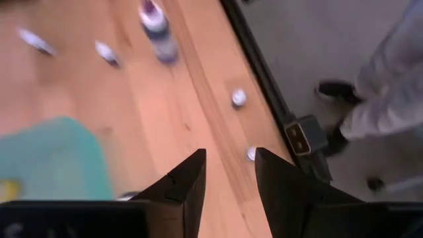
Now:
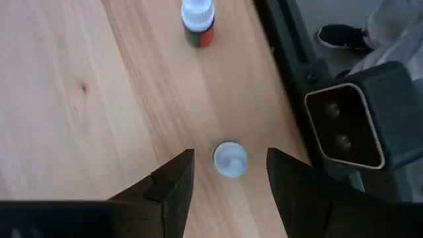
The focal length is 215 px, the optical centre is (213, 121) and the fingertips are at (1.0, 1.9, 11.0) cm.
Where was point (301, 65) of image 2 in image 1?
[283, 115]
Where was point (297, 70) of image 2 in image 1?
[281, 117]
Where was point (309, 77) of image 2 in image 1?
[287, 120]
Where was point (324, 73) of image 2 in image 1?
[294, 118]
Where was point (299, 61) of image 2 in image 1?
[282, 114]
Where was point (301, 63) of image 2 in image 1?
[283, 115]
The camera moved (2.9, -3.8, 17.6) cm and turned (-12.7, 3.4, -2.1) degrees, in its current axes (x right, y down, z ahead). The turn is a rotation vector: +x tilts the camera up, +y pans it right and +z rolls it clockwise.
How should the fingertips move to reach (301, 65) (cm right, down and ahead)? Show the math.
Match in image 1: (283, 115)
Lens distortion: small
With the camera's turn undone = (283, 115) rotated by (12.7, -3.4, 2.1) degrees = (272, 69)
Shift in x = 272 - 301 = -29 px
Pixels from centre = 272 - 213 = 59 px
Depth = (focal length * move right - pixels from centre * move ahead) / shift = (215 * 2.9 - 59 * 17.6) / (-29) = (623.5 - 1038.4) / (-29) = -414.9 / (-29) = 14.3 cm
Right of the camera = (x - centre x) * depth / focal length = (301 - 213) * 14.3 / 215 = 5.9 cm
Down from the camera = (y - centre y) * depth / focal length = (65 - 121) * 14.3 / 215 = -3.7 cm
From the fingertips = (right, down, depth) - fingertips = (5.9, -3.7, 14.3) - (1.0, 1.9, 11.0) = (4.9, -5.6, 3.3) cm
Between the fingers? no
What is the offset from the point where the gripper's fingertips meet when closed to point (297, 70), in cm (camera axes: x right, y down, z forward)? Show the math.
Match in image 1: (281, 117)
Lens distortion: small
With the camera's turn undone = (281, 117) rotated by (12.7, -3.4, 2.1) degrees = (270, 71)
Shift in x = 270 - 297 = -27 px
Pixels from centre = 270 - 213 = 57 px
Depth = (focal length * move right - pixels from centre * move ahead) / shift = (215 * 2.9 - 57 * 17.6) / (-27) = (623.5 - 1003.2) / (-27) = -379.7 / (-27) = 14.1 cm
Right of the camera = (x - centre x) * depth / focal length = (297 - 213) * 14.1 / 215 = 5.5 cm
Down from the camera = (y - centre y) * depth / focal length = (70 - 121) * 14.1 / 215 = -3.3 cm
From the fingertips = (right, down, depth) - fingertips = (5.5, -3.3, 14.1) - (1.0, 1.9, 11.0) = (4.5, -5.2, 3.1) cm
Between the fingers? no
